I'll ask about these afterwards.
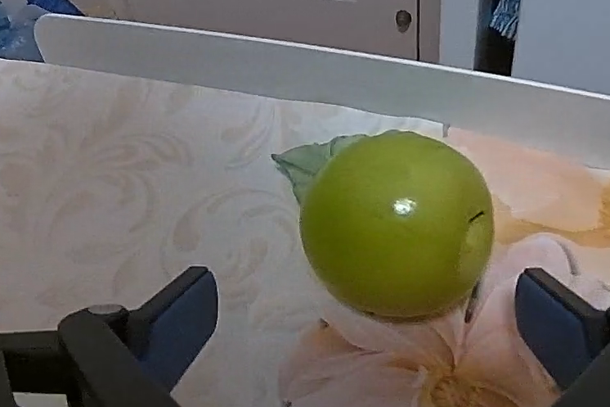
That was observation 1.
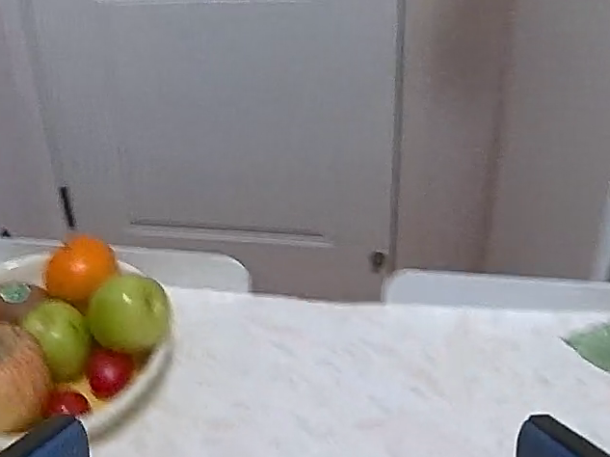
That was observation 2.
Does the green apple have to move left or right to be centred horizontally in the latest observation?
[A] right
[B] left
A
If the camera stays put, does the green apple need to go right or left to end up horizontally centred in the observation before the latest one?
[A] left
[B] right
A
